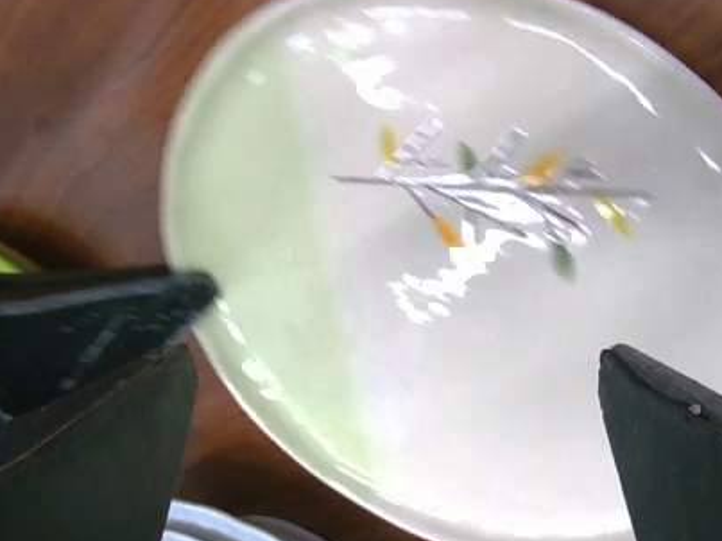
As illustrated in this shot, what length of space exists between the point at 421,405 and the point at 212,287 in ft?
0.296

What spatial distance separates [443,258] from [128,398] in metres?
0.127

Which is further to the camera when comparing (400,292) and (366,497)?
(366,497)

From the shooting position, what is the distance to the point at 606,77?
0.173 metres

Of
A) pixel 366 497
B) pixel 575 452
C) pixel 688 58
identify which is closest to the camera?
pixel 688 58

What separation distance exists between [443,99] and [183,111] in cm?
9.1

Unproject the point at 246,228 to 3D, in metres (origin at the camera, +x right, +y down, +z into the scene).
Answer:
(-0.041, -0.015, 0.260)

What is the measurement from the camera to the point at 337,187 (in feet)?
0.758

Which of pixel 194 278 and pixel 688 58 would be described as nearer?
pixel 688 58

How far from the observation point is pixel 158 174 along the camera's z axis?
27.0cm

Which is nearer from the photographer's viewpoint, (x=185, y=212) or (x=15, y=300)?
(x=15, y=300)

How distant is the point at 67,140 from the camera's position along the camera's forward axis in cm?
28.6

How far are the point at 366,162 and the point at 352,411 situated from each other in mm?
107

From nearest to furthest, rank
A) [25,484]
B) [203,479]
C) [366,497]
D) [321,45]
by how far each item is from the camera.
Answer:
1. [25,484]
2. [321,45]
3. [366,497]
4. [203,479]

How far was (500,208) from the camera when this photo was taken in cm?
20.5

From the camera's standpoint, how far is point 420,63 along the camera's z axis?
0.641 feet

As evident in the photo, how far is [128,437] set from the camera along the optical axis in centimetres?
11.6

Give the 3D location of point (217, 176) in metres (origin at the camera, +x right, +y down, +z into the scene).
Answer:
(-0.050, -0.033, 0.251)

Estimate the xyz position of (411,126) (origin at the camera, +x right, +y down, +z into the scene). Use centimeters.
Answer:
(1.5, -4.2, 20.7)

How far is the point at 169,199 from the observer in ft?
0.854

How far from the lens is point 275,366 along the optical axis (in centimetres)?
28.6

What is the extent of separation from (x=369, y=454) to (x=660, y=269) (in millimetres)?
143

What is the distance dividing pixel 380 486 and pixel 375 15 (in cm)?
18.3
